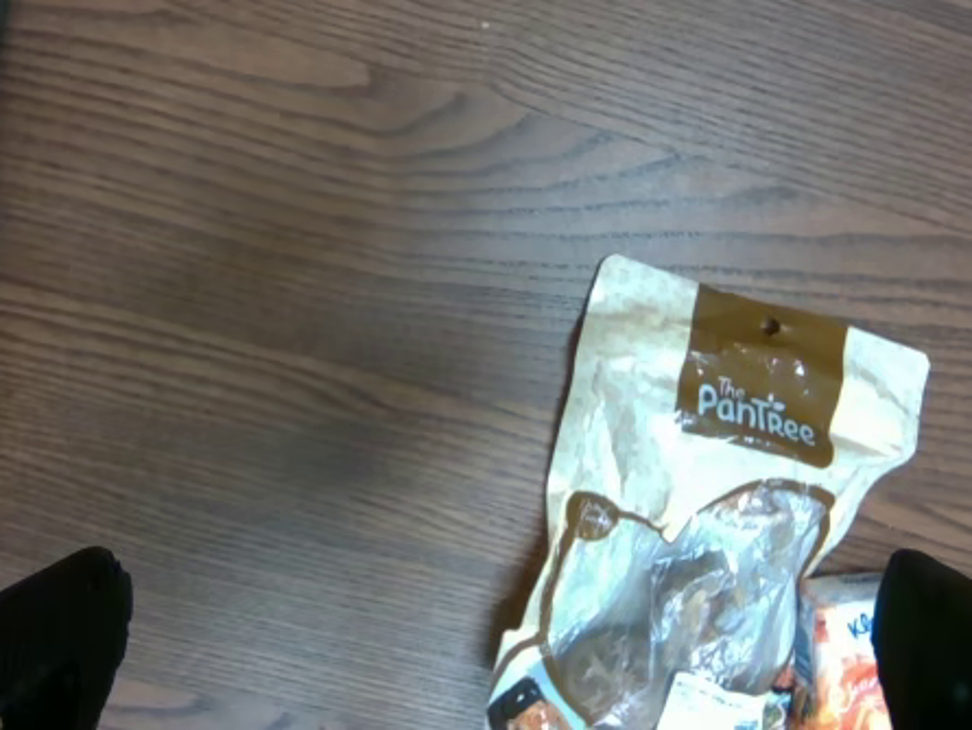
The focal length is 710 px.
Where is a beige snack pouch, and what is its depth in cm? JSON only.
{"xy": [743, 409], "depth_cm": 29.0}
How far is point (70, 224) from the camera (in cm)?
28.7
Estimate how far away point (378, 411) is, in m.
0.30
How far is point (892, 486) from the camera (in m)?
0.32
